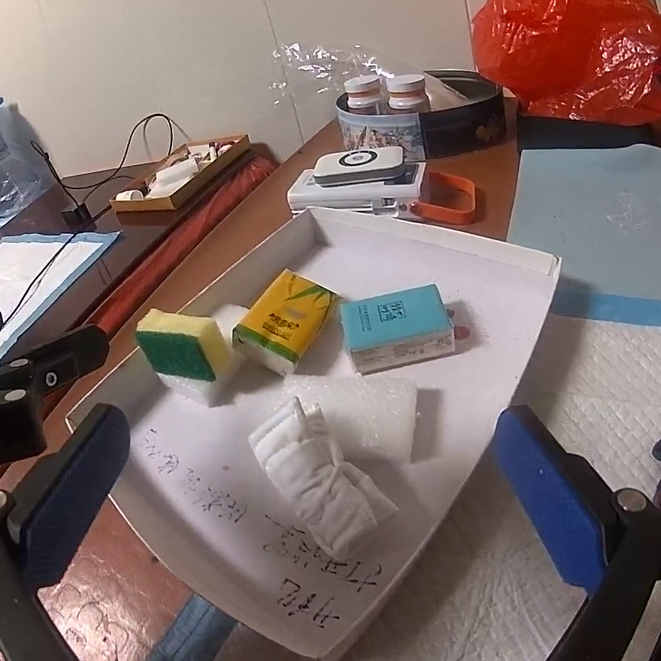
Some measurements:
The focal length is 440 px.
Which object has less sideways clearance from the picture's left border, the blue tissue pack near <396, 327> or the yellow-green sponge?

the yellow-green sponge

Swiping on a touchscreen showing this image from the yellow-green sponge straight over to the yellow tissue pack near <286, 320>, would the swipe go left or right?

right

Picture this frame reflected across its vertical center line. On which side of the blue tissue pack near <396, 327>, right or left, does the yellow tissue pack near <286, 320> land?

right

